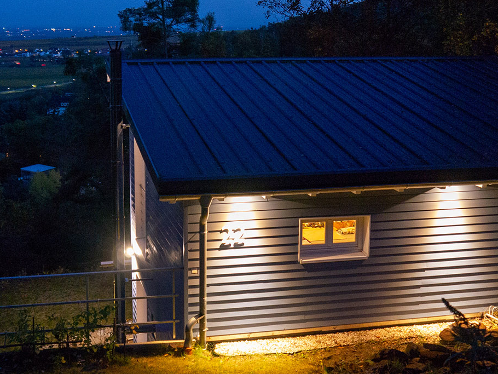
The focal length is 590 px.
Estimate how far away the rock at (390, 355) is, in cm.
635.2
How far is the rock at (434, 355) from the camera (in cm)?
632.8
